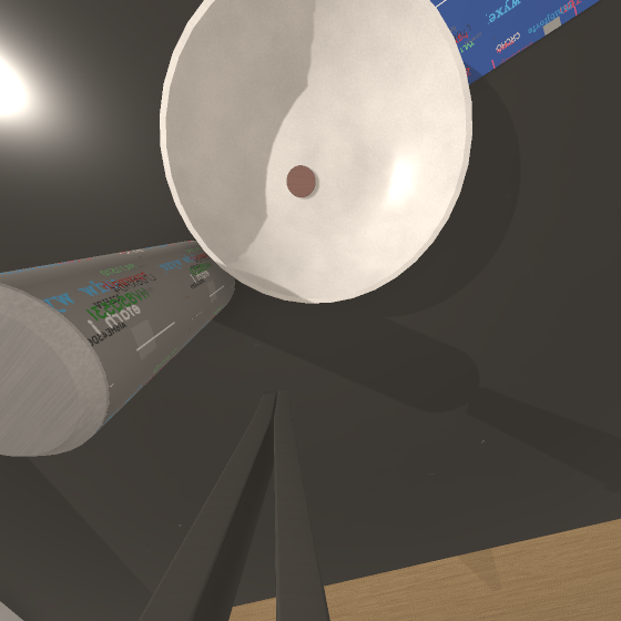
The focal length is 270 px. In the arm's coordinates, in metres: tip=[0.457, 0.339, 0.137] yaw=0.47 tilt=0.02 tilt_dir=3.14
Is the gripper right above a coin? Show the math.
Coin: at (301, 181)
Going straight down, the gripper lands at: (294, 323)
Error right in the picture: about 0.002 m
Error up in the picture: about 0.097 m
Picture right, in the arm's axes = (cos(yaw), sin(yaw)) = (cos(0.47), sin(0.47)) = (0.892, 0.453)
Picture up, in the arm's axes = (-sin(yaw), cos(yaw)) = (-0.453, 0.892)
Move = error right * picture right + error up * picture up = 0.002 * (0.892, 0.453) + 0.097 * (-0.453, 0.892) = (-0.042, 0.087) m
Target = tip + move = (0.457, 0.339) + (-0.042, 0.087) = (0.415, 0.426) m
Length of the move = sqrt((-0.042)^2 + 0.087^2) = 0.097 m
Lined up (within 0.02 m)? 0.097 >= 0.02, so no
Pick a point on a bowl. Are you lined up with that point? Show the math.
Bowl: at (326, 116)
Going straight down, the gripper lands at: (294, 323)
Error right in the picture: about 0.016 m
Error up in the picture: about 0.132 m
Picture right, in the arm's axes = (cos(yaw), sin(yaw)) = (cos(0.47), sin(0.47)) = (0.892, 0.453)
Picture up, in the arm's axes = (-sin(yaw), cos(yaw)) = (-0.453, 0.892)
Move = error right * picture right + error up * picture up = 0.016 * (0.892, 0.453) + 0.132 * (-0.453, 0.892) = (-0.046, 0.125) m
Target = tip + move = (0.457, 0.339) + (-0.046, 0.125) = (0.411, 0.464) m
Length of the move = sqrt((-0.046)^2 + 0.125^2) = 0.133 m
Lined up (within 0.02 m)? 0.133 >= 0.02, so no
